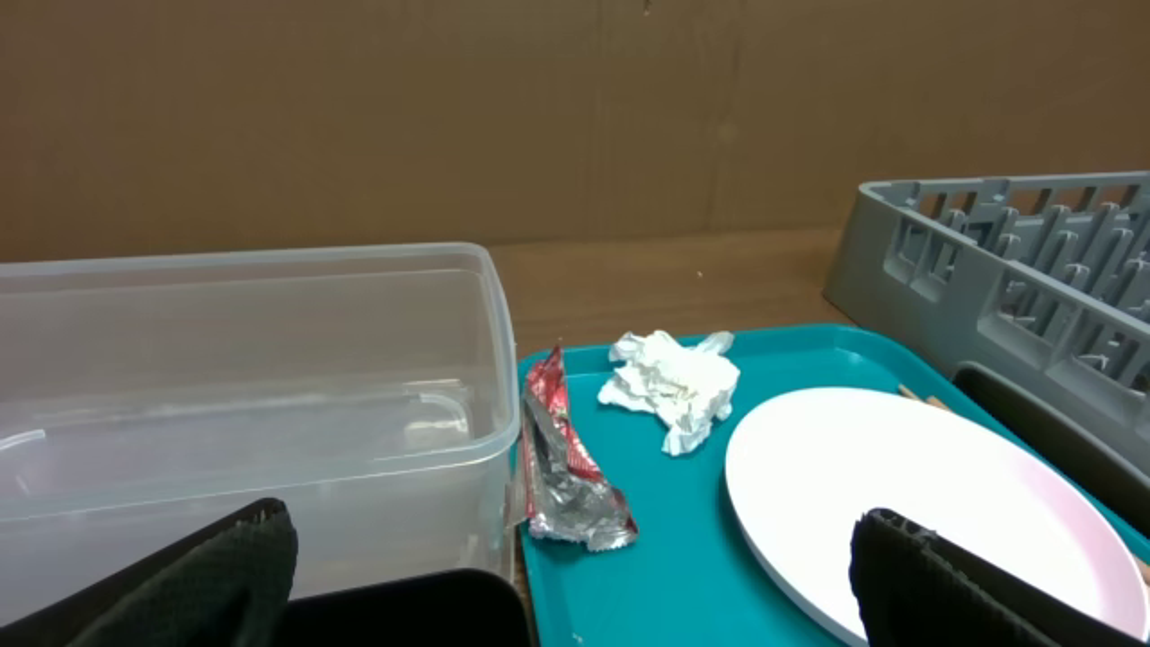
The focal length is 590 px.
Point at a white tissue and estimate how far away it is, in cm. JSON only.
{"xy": [672, 383], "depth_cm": 37.3}
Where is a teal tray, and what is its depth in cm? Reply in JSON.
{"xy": [680, 590], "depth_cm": 27.1}
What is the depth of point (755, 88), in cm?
59.5
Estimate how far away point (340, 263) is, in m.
0.336
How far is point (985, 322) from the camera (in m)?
0.386
